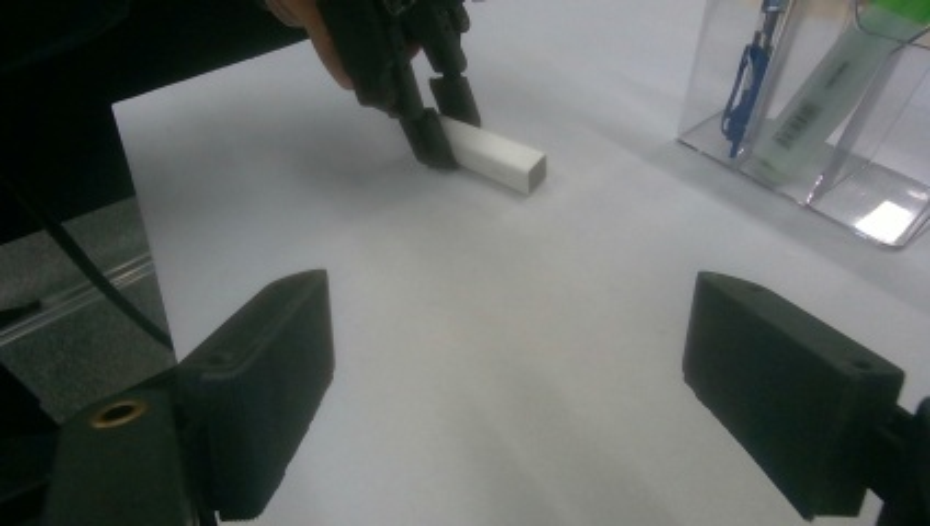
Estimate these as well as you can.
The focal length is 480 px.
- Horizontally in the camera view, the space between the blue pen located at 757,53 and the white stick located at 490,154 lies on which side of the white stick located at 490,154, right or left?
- Right.
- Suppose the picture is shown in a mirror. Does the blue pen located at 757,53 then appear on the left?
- Yes.
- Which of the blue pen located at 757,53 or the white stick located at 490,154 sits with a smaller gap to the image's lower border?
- The white stick.
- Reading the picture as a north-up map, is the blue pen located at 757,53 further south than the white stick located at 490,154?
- No.
